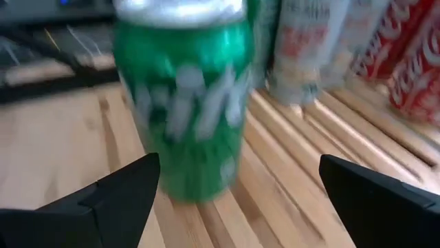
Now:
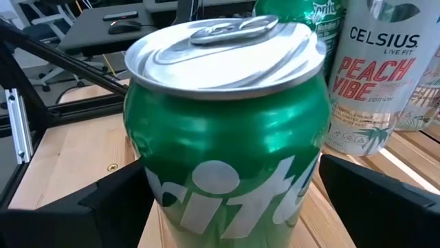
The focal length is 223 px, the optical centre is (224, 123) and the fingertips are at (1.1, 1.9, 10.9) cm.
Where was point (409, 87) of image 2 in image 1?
[327, 48]
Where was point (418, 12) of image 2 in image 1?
out of view
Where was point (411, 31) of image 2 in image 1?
[325, 6]
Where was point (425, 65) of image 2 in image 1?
[336, 32]
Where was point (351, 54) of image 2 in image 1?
[288, 23]
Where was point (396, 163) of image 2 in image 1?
[326, 112]
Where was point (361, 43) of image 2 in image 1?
[294, 14]
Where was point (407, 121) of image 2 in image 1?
[332, 80]
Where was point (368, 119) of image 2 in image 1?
[302, 73]
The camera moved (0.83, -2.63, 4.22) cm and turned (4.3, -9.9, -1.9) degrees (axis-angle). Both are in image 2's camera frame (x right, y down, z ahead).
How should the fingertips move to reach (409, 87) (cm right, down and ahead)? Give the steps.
In image 1: (327, 48)
Lens distortion: small
Without the rotation = (327, 48) rotated by (-4.3, 9.9, 1.9) degrees = (378, 64)
Shift in x = 378 - 409 = -31 px
Pixels from centre = 378 - 224 = 154 px
Depth = (focal length * move right - pixels from centre * move ahead) / shift = (223 * 0.83 - 154 * 4.22) / (-31) = (185.09 - 649.88) / (-31) = -464.79 / (-31) = 15.0 cm
Right of the camera ~ 12.6 cm
Down from the camera ~ -2.5 cm
Offset = (right, down, depth) - fingertips = (12.6, -2.5, 15.0) - (1.1, 1.9, 10.9) = (11.5, -4.4, 4.1) cm
Between the fingers? no
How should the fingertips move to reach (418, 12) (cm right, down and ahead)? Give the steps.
In image 1: out of view, so can't triangulate
Depth ~ 11.5 cm
Right of the camera = (x - centre x) * depth / focal length = (418 - 224) * 11.5 / 223 = 10.0 cm
Down from the camera = (y - centre y) * depth / focal length = (12 - 123) * 11.5 / 223 = -5.7 cm
Offset = (right, down, depth) - fingertips = (10.0, -5.7, 11.5) - (1.1, 1.9, 10.9) = (8.9, -7.6, 0.6) cm
Between the fingers? no
